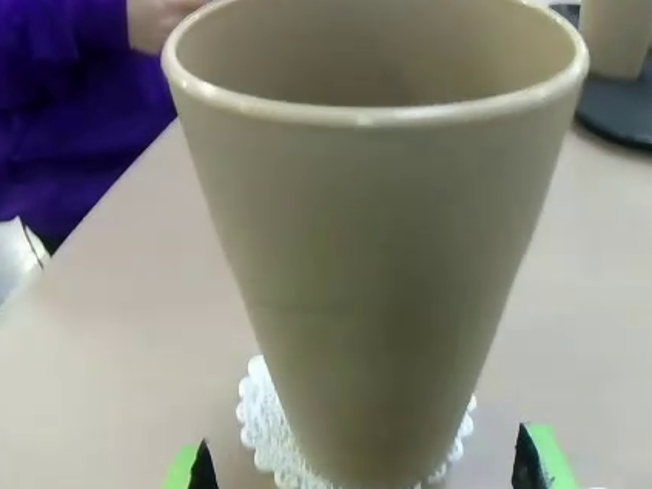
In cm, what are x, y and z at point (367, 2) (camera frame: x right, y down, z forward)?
(1.0, -6.5, 14.0)

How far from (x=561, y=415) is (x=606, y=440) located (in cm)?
2.2

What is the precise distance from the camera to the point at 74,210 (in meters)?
0.57

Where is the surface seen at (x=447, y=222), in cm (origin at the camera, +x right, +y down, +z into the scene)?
(2.0, -0.4, 9.2)

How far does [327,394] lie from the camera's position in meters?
0.14

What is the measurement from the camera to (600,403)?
0.21m

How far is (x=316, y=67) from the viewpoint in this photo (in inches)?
5.83

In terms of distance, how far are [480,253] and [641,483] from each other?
15.0 centimetres

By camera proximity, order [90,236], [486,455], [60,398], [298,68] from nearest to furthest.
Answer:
[298,68] < [486,455] < [60,398] < [90,236]

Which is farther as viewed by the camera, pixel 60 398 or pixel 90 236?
pixel 90 236

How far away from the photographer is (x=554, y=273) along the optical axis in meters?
0.27

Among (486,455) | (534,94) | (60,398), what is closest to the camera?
(534,94)

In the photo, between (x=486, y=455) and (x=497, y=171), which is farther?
(x=486, y=455)

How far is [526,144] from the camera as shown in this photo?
87 millimetres

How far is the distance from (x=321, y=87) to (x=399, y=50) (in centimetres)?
2.4

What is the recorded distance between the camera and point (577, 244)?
11.18 inches

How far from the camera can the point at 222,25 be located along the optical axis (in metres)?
0.12

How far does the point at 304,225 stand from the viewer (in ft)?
0.31

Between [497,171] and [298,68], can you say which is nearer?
[497,171]

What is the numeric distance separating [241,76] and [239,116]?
0.06 meters

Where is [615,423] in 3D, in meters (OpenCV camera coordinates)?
(0.119, 0.073, 0.200)

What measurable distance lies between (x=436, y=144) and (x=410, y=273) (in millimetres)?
29

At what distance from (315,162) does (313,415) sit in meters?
0.09
